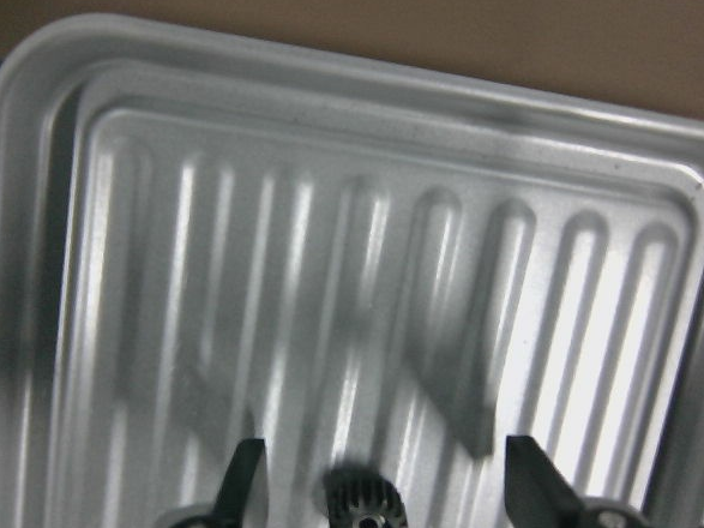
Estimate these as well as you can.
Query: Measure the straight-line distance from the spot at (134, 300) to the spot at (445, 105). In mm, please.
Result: 96
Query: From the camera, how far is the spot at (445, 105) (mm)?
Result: 142
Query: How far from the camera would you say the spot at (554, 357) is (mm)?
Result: 159
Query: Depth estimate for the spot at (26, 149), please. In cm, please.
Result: 13.4
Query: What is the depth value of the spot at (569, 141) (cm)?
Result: 14.9
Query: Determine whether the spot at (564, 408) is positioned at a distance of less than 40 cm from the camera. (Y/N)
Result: Y
